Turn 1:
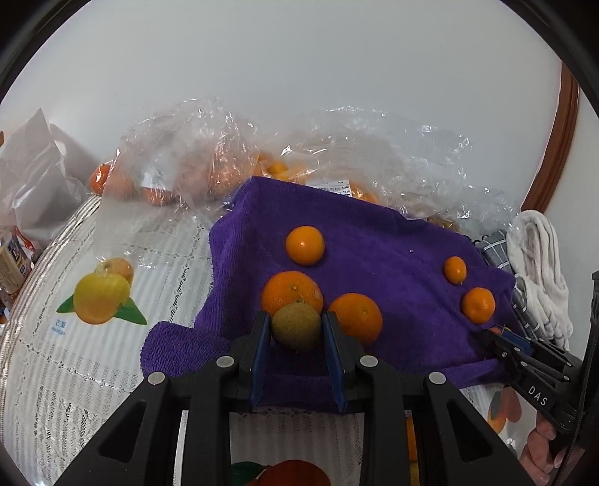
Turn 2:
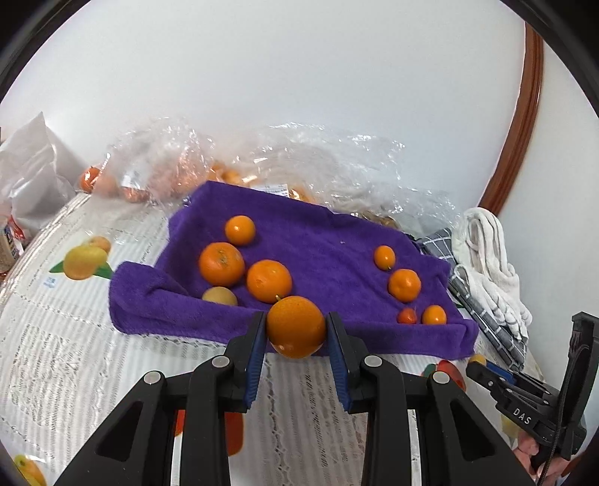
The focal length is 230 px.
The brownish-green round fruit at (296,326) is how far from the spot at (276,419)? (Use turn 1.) 6.3cm
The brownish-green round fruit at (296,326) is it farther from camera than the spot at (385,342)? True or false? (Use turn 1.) false
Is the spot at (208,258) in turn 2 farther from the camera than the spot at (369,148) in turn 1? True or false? false
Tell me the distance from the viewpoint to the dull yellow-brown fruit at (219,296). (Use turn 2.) 16.2cm
